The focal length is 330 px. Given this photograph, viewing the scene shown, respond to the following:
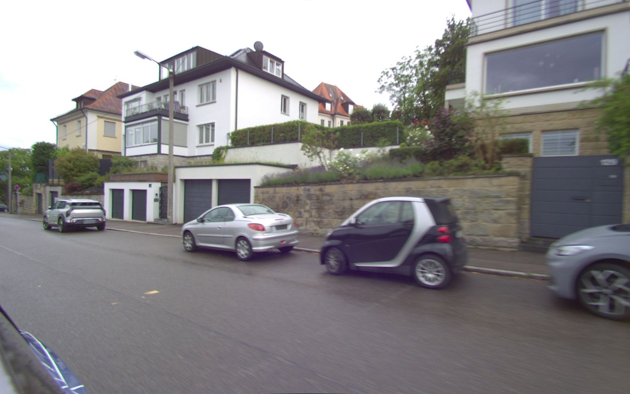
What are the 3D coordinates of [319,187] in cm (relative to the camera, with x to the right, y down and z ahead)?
(35, -31, 1195)

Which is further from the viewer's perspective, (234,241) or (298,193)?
(298,193)

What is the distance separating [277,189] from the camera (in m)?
13.2

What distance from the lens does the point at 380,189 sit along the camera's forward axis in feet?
34.4

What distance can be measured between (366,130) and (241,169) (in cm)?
729

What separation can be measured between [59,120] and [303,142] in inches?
1734

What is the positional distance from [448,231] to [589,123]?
971cm

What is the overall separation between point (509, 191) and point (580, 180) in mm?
1476

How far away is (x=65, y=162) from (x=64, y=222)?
17055mm

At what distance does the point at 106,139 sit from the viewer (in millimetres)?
40207

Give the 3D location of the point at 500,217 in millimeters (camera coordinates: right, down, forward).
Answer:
(4872, 536, 8389)

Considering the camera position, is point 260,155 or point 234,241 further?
point 260,155

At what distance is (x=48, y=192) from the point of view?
31742 mm

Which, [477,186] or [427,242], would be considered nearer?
[427,242]

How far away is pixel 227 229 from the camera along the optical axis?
27.1 ft

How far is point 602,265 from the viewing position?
157 inches

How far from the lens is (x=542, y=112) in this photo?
1184 centimetres

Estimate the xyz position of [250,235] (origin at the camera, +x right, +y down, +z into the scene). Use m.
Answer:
(-1.41, 0.91, 7.72)

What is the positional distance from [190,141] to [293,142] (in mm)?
13357

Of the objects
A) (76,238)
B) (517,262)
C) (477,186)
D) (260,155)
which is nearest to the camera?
(517,262)

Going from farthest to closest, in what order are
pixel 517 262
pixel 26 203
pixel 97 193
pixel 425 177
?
pixel 26 203, pixel 97 193, pixel 425 177, pixel 517 262

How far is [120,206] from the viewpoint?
2269 centimetres

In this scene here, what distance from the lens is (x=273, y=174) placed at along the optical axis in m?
15.0
